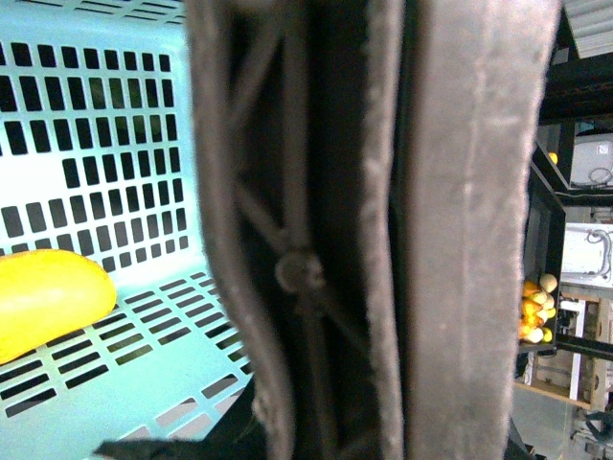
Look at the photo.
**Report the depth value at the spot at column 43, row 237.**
25.6 cm.

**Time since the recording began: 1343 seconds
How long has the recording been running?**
1343 seconds

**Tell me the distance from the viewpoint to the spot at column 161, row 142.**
29.9 cm.

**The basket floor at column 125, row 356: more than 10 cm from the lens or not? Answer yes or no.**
Yes.

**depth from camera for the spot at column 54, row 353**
24.0 cm.

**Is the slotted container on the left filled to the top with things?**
No, most of what can be seen of it is empty.

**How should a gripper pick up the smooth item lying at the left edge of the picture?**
Grasp it gently around its middle so it doesn't get squashed or bruised.

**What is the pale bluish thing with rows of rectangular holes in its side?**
It's a plastic basket.

